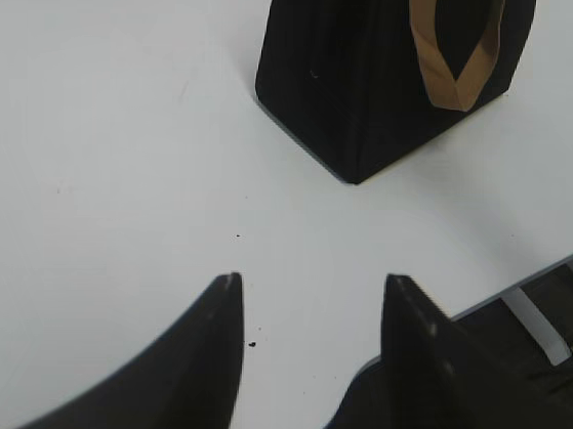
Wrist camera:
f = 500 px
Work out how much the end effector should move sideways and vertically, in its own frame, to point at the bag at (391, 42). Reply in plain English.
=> To line the gripper up with the bag at (391, 42) in its own frame, it should move 6.1 centimetres to the right and 3.4 centimetres up.
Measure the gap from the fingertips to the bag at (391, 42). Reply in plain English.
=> From the end effector fingertips to the bag at (391, 42) it is 30.1 centimetres.
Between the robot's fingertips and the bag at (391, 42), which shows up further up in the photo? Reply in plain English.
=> The bag at (391, 42) is further up in the photo.
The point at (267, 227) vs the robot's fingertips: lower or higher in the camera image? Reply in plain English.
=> In the camera image, the point at (267, 227) appears higher than the robot's fingertips.
